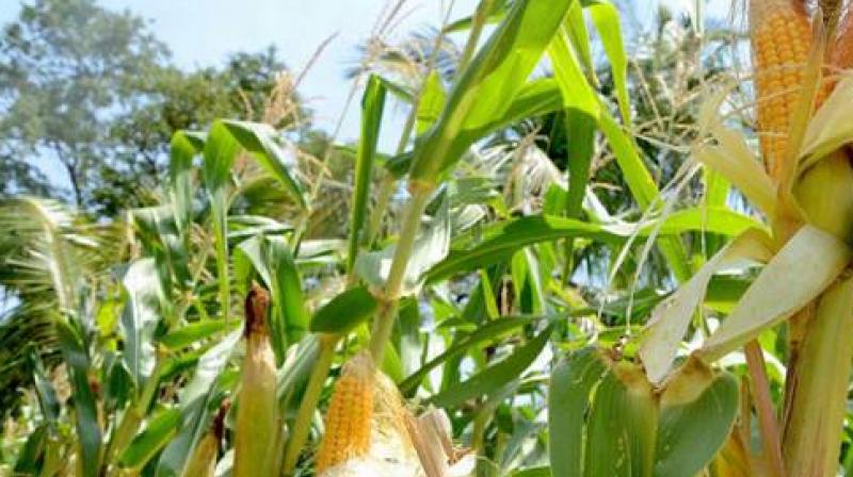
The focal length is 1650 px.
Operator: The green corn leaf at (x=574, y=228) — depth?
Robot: 179 centimeters
